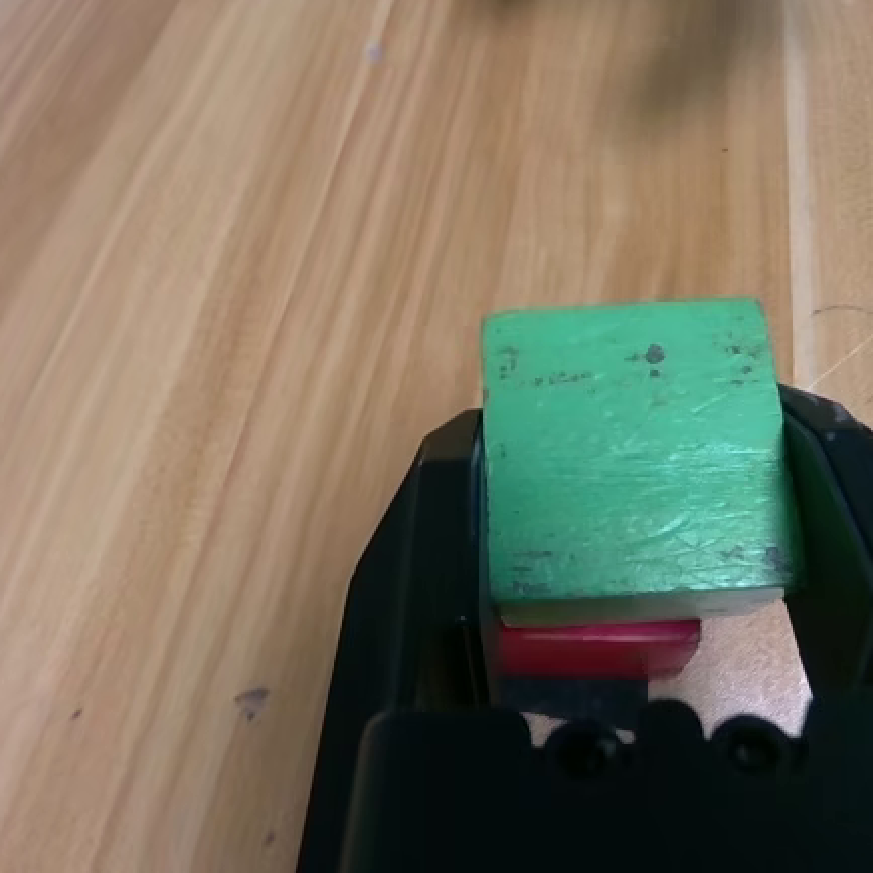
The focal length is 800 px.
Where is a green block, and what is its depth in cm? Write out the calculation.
Position in the image: (632, 457)
Endpoints: (629, 302), (645, 618)
Apparent span = sqrt((645 - 629)^2 + (618 - 302)^2) = 316 px
Real span: about 4.7 cm
Depth = focal length * real span / apparent span = 800 * 4.7 / 316 = 11.9 cm
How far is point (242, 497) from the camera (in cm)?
19.8
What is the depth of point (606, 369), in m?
0.118
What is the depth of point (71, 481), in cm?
20.2
